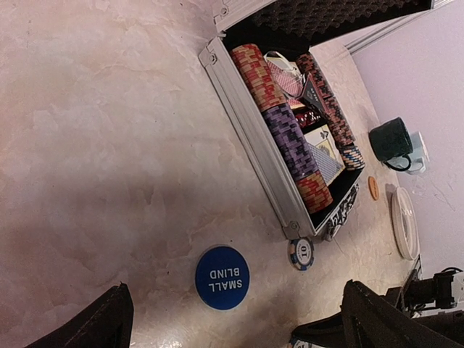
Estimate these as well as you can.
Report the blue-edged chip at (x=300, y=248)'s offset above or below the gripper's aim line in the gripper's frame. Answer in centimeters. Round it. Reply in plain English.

The gripper's vertical error to the blue-edged chip at (x=300, y=248), expressed in its own frame, is 9 centimeters down.

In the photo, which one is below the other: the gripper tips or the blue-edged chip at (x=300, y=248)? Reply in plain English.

In the photo, the gripper tips are below the blue-edged chip at (x=300, y=248).

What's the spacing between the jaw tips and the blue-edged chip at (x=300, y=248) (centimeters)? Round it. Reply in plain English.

Distance from the claw tips to the blue-edged chip at (x=300, y=248) is estimated at 17 centimeters.

